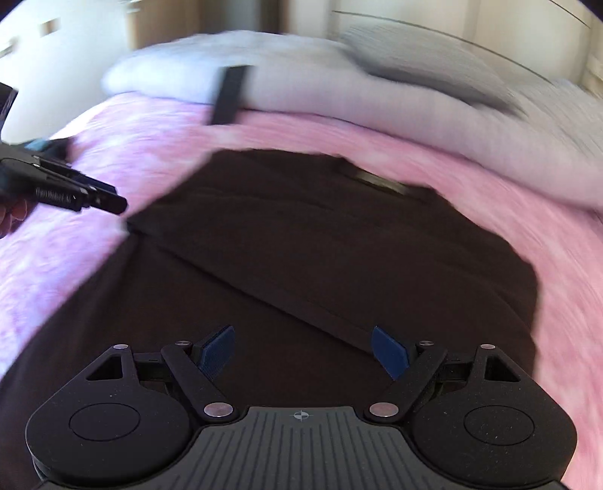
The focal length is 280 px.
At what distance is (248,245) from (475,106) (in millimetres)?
504

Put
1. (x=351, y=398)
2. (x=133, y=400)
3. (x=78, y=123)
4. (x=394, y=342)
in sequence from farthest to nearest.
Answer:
(x=78, y=123)
(x=351, y=398)
(x=394, y=342)
(x=133, y=400)

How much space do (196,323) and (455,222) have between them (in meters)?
0.348

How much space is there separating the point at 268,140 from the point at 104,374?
47.1cm

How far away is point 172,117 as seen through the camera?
0.569 m

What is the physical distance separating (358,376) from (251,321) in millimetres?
108

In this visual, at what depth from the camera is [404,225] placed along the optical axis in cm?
34.1

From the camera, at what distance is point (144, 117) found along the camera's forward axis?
583 mm

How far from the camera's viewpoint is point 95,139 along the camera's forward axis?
0.529 meters

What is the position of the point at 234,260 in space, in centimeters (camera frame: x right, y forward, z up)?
(-6.7, 29.3, 0.4)

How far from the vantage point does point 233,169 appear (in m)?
0.395

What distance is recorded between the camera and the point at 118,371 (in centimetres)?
7.4

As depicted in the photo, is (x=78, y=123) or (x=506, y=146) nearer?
(x=506, y=146)

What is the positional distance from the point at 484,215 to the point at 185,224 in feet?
1.397

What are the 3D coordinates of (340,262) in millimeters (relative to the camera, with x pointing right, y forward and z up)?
(47, 306, 2)

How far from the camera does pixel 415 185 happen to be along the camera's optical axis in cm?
38.6

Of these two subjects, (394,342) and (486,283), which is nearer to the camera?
(394,342)

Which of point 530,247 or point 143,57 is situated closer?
point 530,247

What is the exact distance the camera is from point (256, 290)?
27.3 cm

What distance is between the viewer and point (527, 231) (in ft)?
1.123

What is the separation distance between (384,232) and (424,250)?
5.5 centimetres

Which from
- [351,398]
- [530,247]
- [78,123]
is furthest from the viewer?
[78,123]

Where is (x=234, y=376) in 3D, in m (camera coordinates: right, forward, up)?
(-0.053, 0.219, -0.095)
